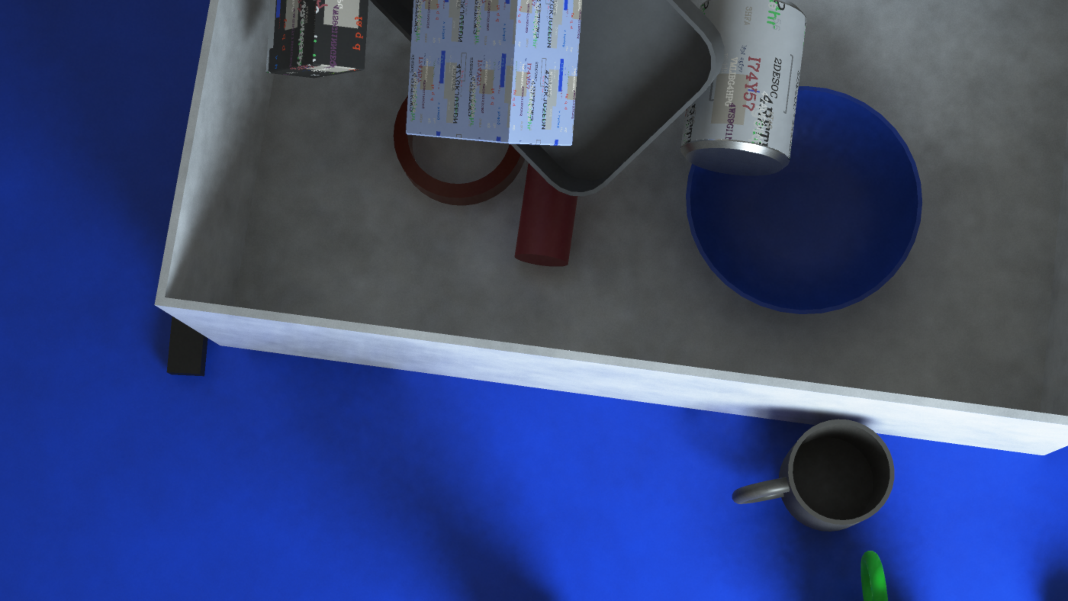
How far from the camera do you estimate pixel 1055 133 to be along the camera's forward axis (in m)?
1.259

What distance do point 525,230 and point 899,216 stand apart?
26.6 centimetres

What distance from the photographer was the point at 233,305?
127.9cm

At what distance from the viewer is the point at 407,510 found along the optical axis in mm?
1246

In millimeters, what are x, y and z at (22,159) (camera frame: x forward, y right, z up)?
(1314, -389, 107)

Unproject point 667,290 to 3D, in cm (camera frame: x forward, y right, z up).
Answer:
(125.8, 9.7, 0.7)

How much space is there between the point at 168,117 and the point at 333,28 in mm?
241

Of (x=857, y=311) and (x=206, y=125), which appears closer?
(x=206, y=125)

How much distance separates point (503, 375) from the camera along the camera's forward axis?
1213 millimetres

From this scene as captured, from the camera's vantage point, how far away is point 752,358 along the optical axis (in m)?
1.245

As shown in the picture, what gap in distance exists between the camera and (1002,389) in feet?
4.030

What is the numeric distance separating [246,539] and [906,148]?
1.795ft

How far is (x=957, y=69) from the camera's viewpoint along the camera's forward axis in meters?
1.272

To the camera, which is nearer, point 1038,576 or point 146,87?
point 1038,576

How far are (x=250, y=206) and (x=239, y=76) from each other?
0.373 ft

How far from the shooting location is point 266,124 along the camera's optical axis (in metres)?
1.302

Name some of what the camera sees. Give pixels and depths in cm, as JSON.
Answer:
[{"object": "bowl", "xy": [813, 211], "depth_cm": 125.7}, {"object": "mug", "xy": [830, 477], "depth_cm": 122.5}]
